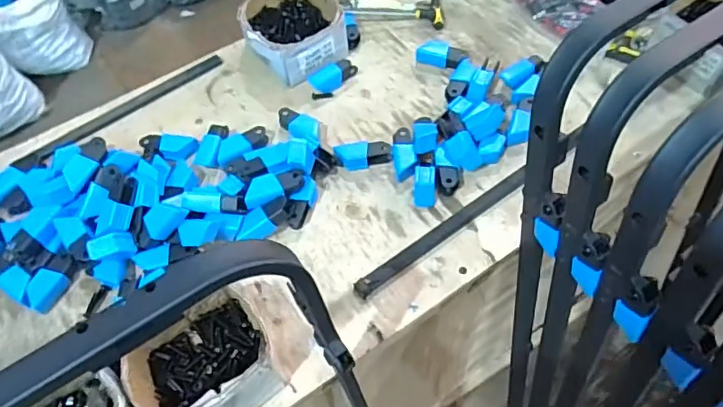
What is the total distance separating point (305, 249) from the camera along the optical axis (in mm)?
763

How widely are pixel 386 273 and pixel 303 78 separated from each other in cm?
39.4

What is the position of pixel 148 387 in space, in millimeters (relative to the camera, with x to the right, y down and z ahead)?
(-249, 214, 643)

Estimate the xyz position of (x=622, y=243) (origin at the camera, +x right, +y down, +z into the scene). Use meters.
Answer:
(0.256, 0.039, 0.540)

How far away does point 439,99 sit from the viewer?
919mm

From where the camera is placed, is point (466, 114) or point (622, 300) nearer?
point (622, 300)

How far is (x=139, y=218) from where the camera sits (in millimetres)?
731

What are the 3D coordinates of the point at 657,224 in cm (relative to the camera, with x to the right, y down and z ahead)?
(26.6, 1.9, 49.3)

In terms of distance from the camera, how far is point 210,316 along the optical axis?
0.692 m

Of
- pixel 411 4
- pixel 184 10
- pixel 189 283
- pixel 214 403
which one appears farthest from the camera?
pixel 184 10

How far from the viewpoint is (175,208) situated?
73.6cm

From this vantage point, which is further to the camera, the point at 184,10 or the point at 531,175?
the point at 184,10

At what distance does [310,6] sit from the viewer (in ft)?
3.315

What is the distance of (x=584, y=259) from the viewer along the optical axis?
60.5cm

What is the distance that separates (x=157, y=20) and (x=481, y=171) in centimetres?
201.0

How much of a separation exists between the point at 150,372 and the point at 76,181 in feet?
0.964

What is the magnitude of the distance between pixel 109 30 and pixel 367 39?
173.6 centimetres

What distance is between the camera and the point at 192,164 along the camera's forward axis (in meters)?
0.849

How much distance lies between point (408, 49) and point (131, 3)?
178.8cm

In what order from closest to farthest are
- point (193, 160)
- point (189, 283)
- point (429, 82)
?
1. point (189, 283)
2. point (193, 160)
3. point (429, 82)

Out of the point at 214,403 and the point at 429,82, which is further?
the point at 429,82

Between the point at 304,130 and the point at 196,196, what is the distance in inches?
7.68

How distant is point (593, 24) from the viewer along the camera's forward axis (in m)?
0.523
